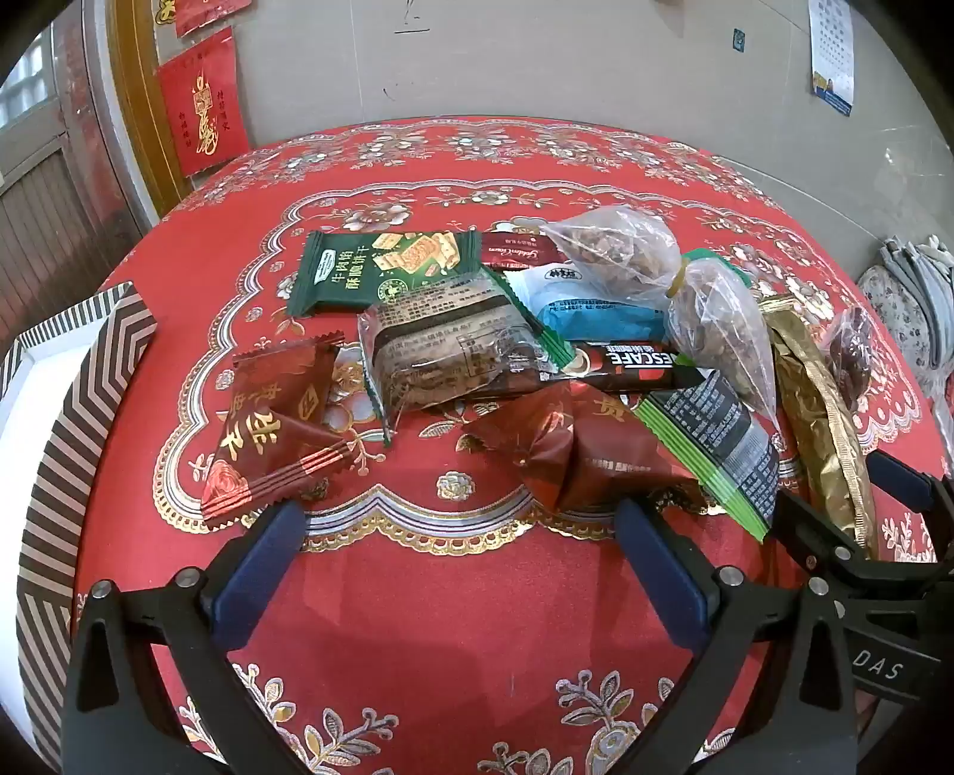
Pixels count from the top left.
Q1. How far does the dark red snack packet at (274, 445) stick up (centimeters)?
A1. 3.1 cm.

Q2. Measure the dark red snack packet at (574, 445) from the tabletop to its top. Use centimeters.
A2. 3.2 cm.

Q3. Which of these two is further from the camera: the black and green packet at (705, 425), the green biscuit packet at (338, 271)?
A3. The green biscuit packet.

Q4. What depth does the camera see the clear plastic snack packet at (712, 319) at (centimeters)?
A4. 10.8 cm.

